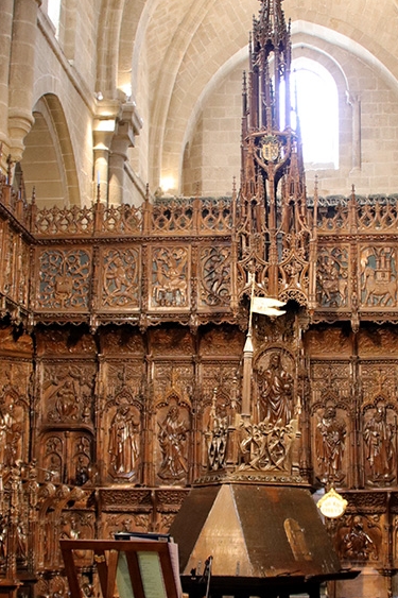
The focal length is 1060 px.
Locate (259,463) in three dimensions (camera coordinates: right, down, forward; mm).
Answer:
(395, 1070, 6925)

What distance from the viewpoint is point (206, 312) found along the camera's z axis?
16169mm

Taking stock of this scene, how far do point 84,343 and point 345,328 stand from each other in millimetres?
4117

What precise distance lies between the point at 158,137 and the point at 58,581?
1697cm

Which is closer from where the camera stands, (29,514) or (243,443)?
(243,443)

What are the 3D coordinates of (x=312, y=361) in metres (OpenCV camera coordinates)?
(1.76, 0.97, 16.44)

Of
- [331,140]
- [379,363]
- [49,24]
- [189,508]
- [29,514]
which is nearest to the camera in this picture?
[189,508]

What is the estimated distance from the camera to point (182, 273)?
54.1 feet

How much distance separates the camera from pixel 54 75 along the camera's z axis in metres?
20.4

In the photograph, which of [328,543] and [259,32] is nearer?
[328,543]

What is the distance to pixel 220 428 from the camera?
49.7ft

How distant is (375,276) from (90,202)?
9.46 meters

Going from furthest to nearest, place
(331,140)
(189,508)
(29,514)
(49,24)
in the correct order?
(331,140) > (49,24) > (29,514) > (189,508)

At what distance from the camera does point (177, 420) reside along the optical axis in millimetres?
16583

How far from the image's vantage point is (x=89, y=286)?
16.6 meters

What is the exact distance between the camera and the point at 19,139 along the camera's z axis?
1721 centimetres

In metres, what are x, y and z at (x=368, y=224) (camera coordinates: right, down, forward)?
(2.63, -1.15, 16.39)

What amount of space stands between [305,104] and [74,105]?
11390 millimetres

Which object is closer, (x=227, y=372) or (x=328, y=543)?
(x=328, y=543)

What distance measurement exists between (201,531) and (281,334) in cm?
1022

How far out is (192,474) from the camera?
16.4 m

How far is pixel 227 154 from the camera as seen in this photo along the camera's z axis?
105 ft

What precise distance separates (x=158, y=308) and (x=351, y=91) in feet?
57.5
